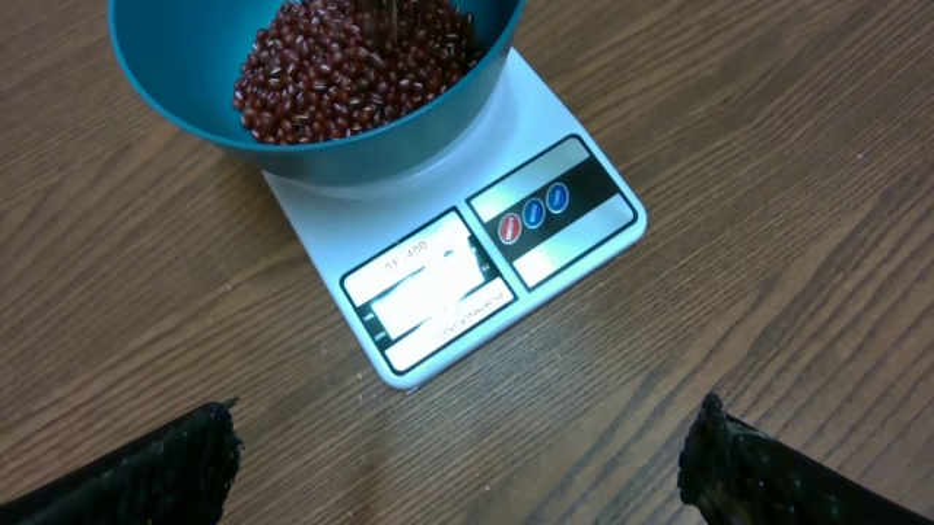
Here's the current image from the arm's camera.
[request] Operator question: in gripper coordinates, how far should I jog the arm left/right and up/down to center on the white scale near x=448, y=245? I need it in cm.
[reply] left 1.0, then down 2.2
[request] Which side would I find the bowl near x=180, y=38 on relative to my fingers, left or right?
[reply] left
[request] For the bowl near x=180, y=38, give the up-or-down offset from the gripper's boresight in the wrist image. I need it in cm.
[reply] up 7.1
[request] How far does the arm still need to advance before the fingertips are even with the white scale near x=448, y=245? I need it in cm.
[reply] 14.1
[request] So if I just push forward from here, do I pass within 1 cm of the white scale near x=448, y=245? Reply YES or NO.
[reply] NO
